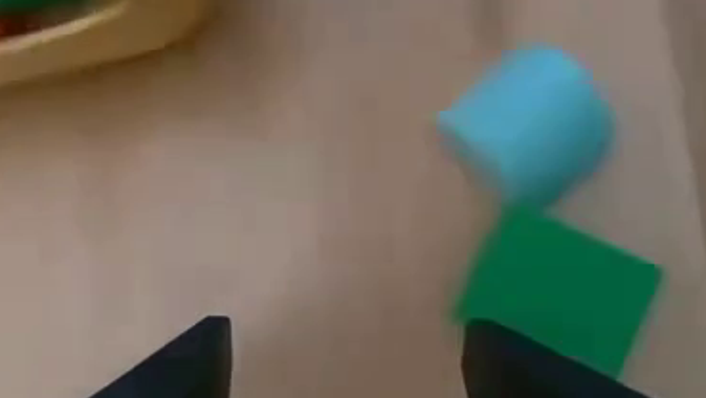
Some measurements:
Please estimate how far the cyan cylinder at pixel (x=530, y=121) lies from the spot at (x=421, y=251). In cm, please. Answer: 4.0 cm.
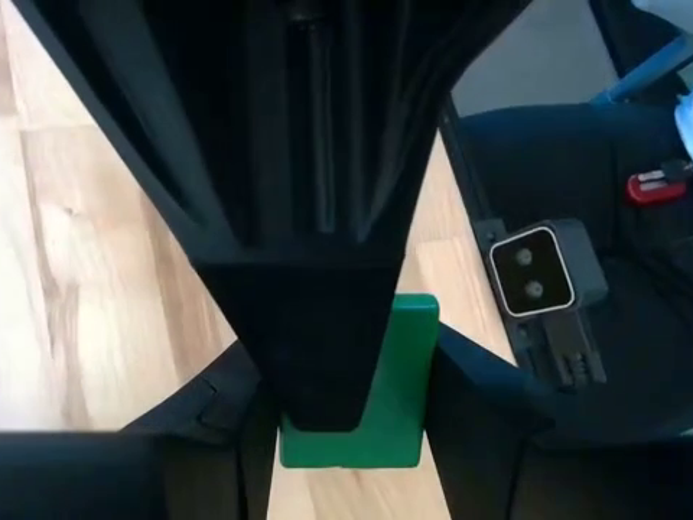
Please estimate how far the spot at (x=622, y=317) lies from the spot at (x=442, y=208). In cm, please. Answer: 45.7 cm.
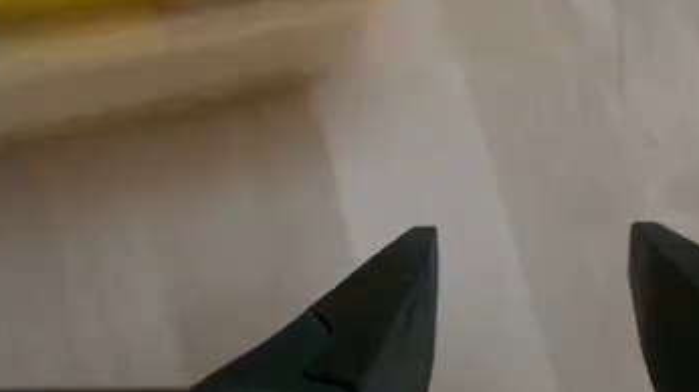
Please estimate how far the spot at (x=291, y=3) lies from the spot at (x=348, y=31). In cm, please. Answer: 3.1 cm.
